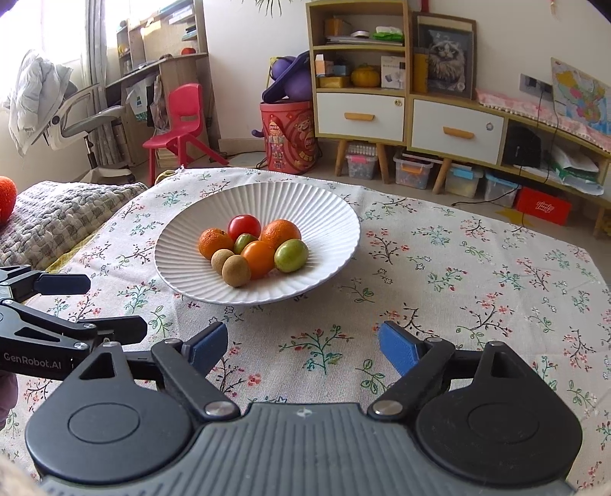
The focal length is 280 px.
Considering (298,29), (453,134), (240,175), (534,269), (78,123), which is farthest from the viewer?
(78,123)

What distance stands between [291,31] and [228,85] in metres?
0.52

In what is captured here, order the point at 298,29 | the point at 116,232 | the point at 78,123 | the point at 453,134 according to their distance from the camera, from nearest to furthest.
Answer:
the point at 116,232 → the point at 453,134 → the point at 298,29 → the point at 78,123

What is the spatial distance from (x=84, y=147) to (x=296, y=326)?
1.90m

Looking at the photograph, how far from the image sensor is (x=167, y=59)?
1.15 metres

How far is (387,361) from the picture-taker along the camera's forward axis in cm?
20.2

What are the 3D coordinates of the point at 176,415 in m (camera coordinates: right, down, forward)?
(-0.027, 0.034, 0.050)

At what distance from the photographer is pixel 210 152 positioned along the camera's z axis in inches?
51.97

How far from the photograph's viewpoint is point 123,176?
1.54m

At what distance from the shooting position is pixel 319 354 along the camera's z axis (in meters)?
0.21

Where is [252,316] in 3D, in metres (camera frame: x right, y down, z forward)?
(-0.045, 0.050, 0.245)

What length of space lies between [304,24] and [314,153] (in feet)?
2.26

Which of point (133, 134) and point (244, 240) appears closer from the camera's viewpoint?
point (244, 240)

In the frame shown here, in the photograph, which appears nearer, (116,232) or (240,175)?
(116,232)

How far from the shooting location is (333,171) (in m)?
1.29

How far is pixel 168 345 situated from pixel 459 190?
1245 millimetres

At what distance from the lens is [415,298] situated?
0.25 metres

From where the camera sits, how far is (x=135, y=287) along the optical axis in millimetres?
278

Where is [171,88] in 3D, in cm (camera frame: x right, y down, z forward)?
(-75.6, -98.1, 128.5)

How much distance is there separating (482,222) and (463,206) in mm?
790

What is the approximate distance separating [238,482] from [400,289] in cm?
24.7

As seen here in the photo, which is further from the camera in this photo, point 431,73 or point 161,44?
point 161,44

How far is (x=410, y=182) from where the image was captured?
1131 mm
